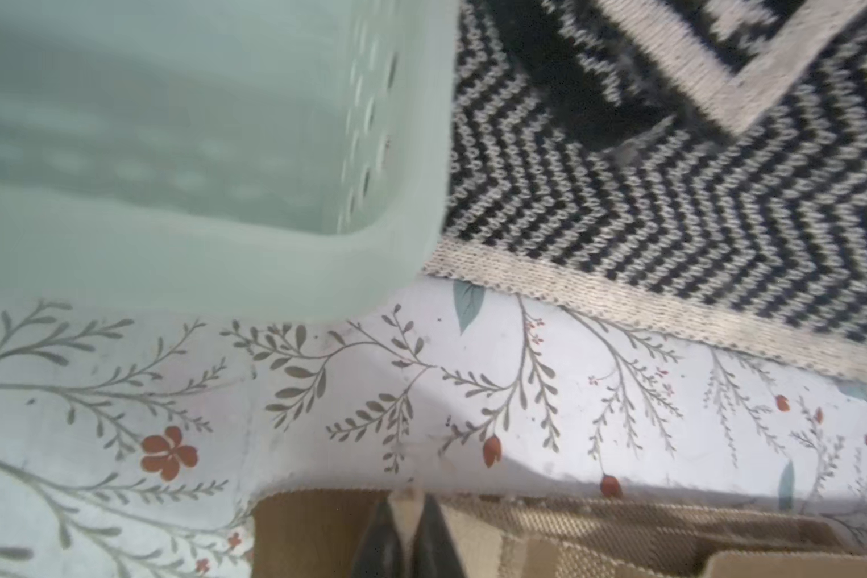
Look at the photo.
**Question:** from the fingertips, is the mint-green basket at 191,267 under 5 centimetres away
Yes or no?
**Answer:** no

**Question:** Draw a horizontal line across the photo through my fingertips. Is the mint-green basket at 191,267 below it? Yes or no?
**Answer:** no

